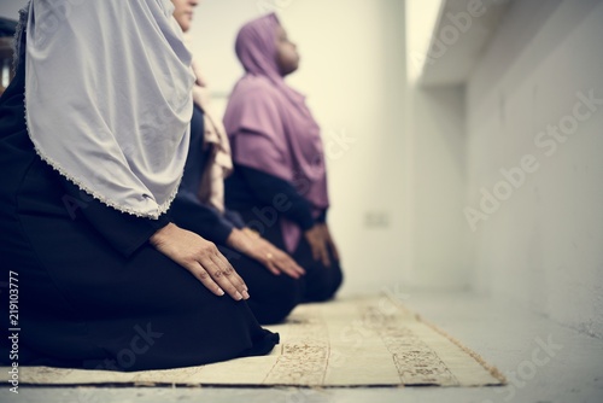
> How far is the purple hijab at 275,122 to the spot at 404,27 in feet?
4.5 feet.
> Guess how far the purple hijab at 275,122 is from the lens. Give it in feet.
9.2 feet.
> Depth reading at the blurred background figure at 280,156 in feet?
9.1 feet.
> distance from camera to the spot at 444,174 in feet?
12.3 feet.
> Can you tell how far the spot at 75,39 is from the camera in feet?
6.0 feet.
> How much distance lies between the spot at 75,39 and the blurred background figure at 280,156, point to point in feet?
3.4 feet.
